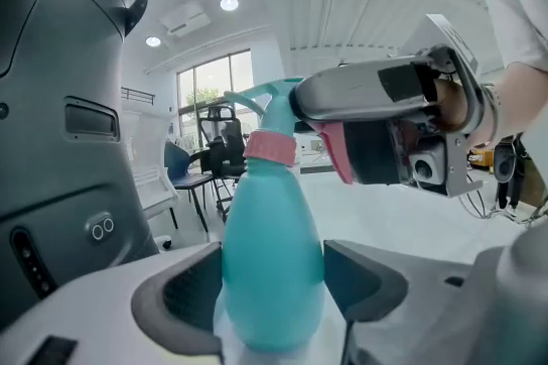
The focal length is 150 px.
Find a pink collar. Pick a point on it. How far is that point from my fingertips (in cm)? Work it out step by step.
Where the fingertips would meet: at (279, 240), depth ≈ 11.0 cm
Pink collar: at (270, 149), depth ≈ 9.4 cm
Forward = object depth - fingertip depth = 9.4 - 11.0 = -1.6 cm
Right of the fingertips ≈ -0.7 cm
Down from the fingertips ≈ -6.6 cm
Distance = √(forward² + right² + down²) = √((-1.6)² + (-0.7)² + (-6.6)²) = 6.8 cm
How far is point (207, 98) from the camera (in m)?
4.898
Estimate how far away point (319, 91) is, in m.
0.072
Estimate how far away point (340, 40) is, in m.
2.175
